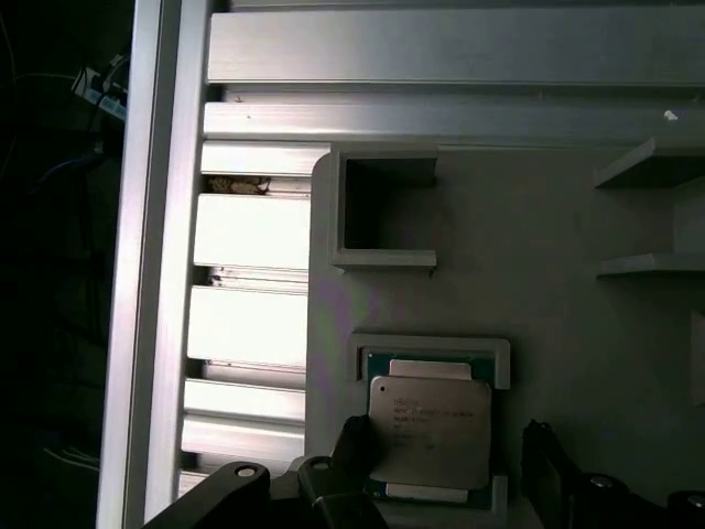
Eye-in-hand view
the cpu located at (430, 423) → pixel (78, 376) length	1.18 metres
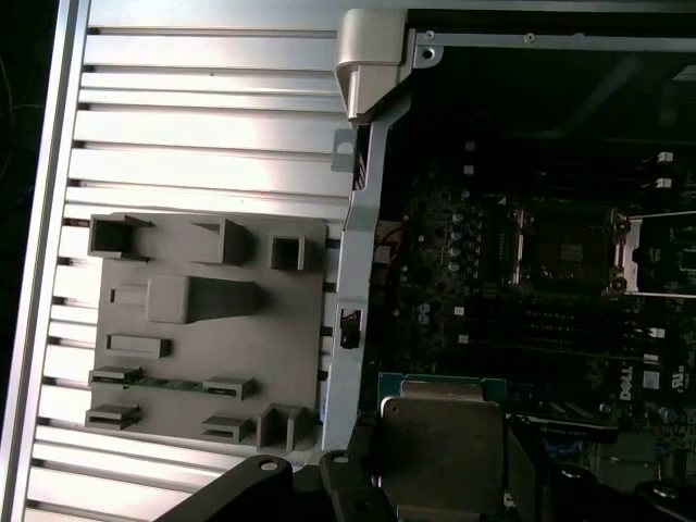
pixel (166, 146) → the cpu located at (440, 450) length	0.39 metres
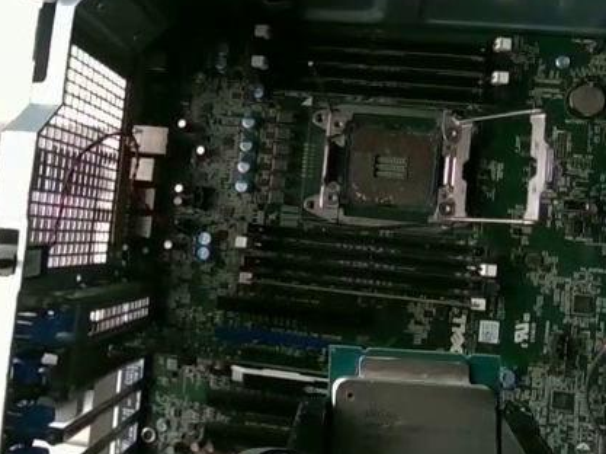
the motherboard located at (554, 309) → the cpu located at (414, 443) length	0.24 metres
